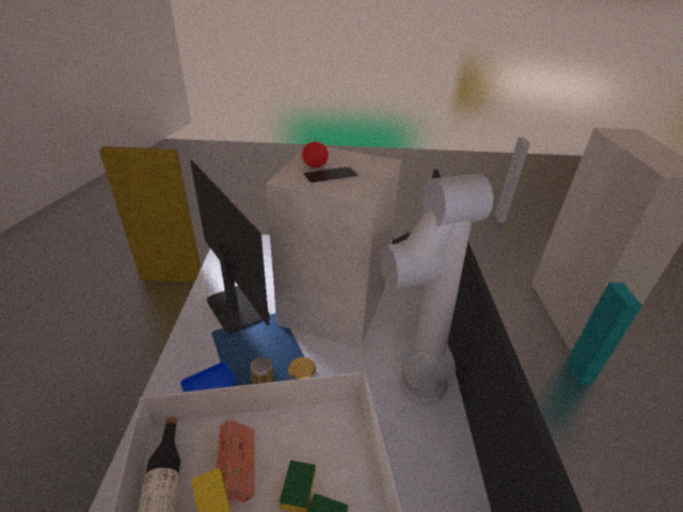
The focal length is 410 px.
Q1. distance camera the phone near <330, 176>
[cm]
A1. It's about 119 centimeters away.

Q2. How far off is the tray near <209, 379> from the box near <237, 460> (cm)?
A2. 33 centimeters or so.

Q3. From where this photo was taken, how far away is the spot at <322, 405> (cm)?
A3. That's 121 centimeters.

